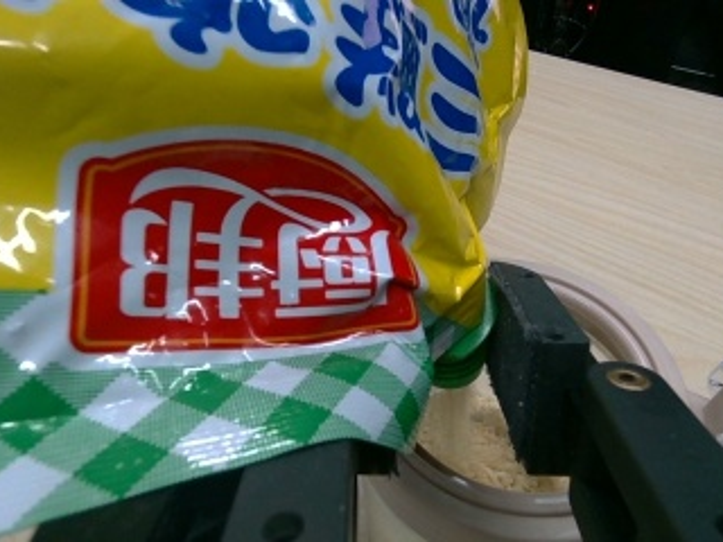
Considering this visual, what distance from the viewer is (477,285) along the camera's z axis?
8.4 cm

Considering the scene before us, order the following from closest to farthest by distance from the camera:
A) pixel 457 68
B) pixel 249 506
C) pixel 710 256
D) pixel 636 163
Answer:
pixel 249 506, pixel 457 68, pixel 710 256, pixel 636 163

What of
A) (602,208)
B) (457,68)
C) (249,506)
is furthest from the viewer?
(602,208)

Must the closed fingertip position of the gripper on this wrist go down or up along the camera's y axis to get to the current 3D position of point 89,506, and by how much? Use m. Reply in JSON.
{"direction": "down", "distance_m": 0.017}

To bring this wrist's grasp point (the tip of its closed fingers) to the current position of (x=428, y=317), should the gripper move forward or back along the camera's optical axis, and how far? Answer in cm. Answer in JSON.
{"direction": "back", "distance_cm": 3.1}

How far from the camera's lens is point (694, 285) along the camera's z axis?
0.841 ft

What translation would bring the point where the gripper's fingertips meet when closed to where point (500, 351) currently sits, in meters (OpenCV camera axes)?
(0.008, 0.008, -0.022)

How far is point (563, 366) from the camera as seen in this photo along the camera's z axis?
0.074 metres

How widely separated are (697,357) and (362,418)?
22.7 centimetres

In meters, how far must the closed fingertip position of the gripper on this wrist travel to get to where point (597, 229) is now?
0.230

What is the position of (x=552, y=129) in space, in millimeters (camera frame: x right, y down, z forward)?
(160, -119, 400)

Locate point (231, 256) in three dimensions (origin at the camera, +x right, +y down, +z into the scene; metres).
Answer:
(-0.016, -0.002, 0.064)

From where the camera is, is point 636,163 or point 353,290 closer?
point 353,290

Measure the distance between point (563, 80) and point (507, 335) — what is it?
0.477 metres

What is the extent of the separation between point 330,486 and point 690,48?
2.136 meters

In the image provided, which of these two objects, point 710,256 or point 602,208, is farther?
point 602,208

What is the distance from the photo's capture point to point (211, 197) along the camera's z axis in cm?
6.2

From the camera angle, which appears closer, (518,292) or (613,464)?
(613,464)

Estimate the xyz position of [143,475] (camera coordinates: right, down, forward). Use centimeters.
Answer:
(-2.3, 2.1, 5.3)

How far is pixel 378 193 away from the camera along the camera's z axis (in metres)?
0.072

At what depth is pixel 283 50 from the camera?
61 mm

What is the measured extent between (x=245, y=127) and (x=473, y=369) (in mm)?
61

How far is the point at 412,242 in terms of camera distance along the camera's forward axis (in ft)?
0.252

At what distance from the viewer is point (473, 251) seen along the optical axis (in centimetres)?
8.3

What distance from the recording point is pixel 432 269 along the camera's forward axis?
0.258 ft

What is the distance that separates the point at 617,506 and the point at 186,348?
0.061 metres

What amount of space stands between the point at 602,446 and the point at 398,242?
40 mm
